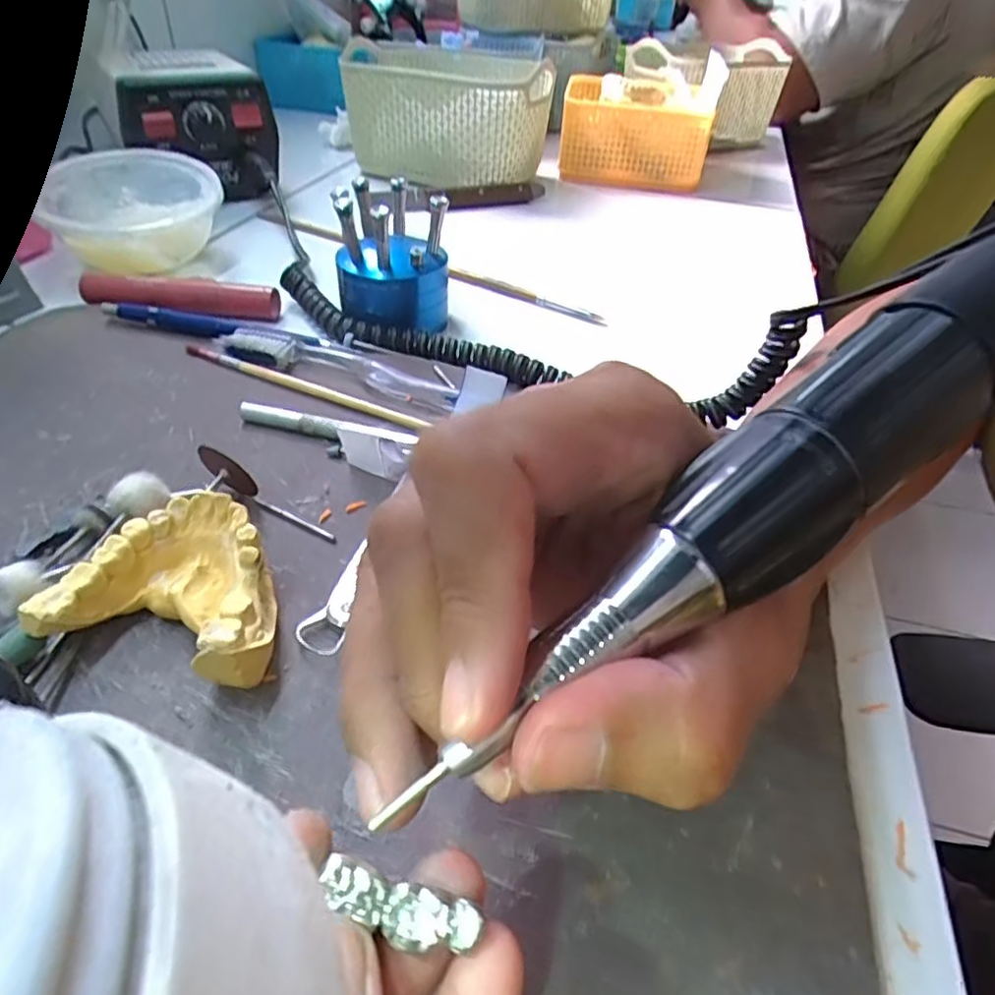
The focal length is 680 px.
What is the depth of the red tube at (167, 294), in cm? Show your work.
Edges: (78, 284), (281, 304)
Actual span ≈ 11.1 cm
Apparent span = √((281 - 78)² + (304 - 284)²) = 204 px
Distance = focal length × actual span / apparent span = 680 × 11.1 / 204 = 37.0 cm
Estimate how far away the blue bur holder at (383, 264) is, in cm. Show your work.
Edges: (399, 178), (399, 330)
Actual span ≈ 7.9 cm
Apparent span = 330 - 178 = 152 px
Distance = focal length × actual span / apparent span = 680 × 7.9 / 152 = 35.3 cm
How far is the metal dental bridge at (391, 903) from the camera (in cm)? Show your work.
Edges: (318, 879), (480, 937)
Actual span ≈ 2.6 cm
Apparent span = √((480 - 318)² + (937 - 879)²) = 172 px
Distance = focal length × actual span / apparent span = 680 × 2.6 / 172 = 10.3 cm
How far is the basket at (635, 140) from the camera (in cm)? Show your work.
Edges: (561, 124), (709, 143)
Actual span ≈ 14.0 cm
Apparent span = √((709 - 561)² + (143 - 124)²) = 149 px
Distance = focal length × actual span / apparent span = 680 × 14.0 / 149 = 63.9 cm
